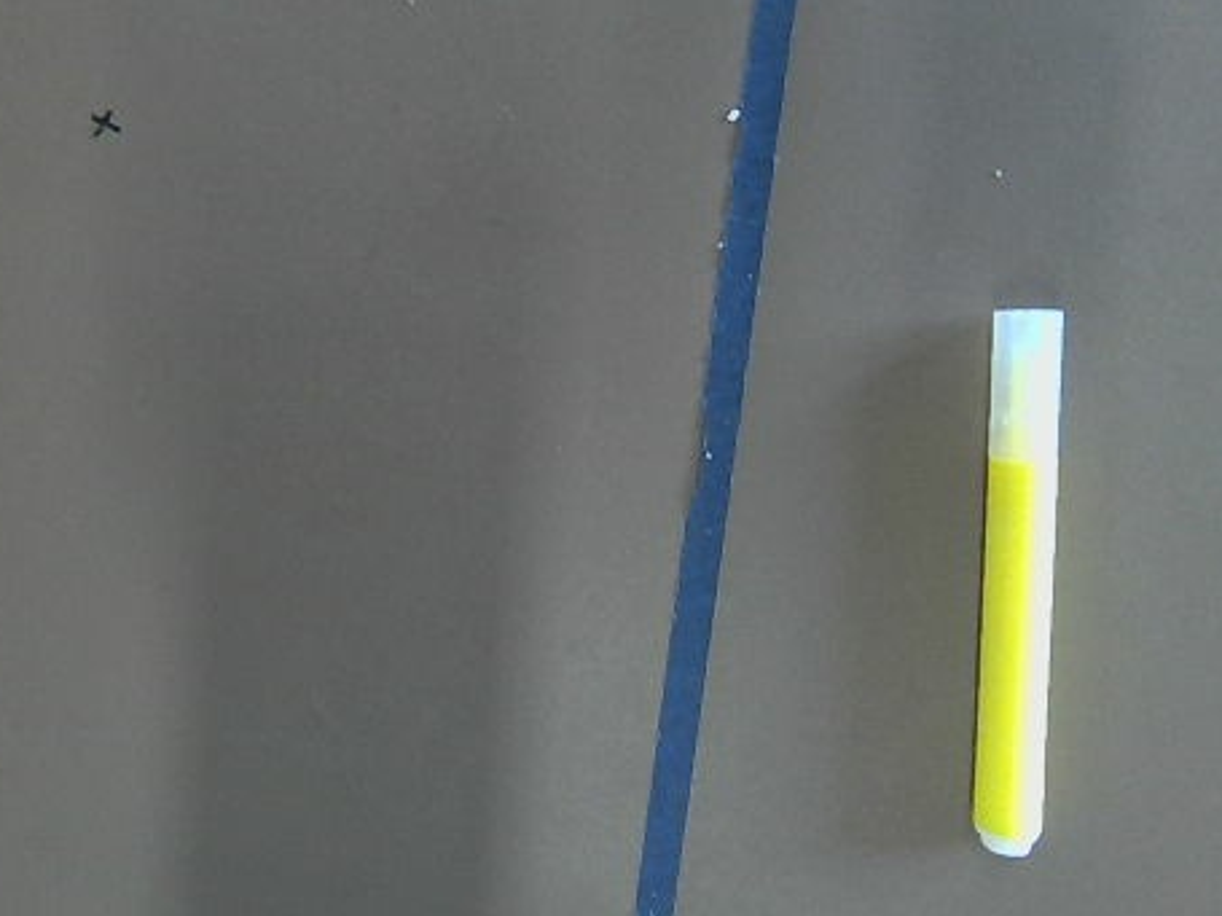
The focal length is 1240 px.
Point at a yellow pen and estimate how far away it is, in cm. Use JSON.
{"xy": [1029, 337], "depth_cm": 29.1}
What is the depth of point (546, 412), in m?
0.312
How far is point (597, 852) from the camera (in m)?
0.322
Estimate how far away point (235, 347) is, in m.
0.320
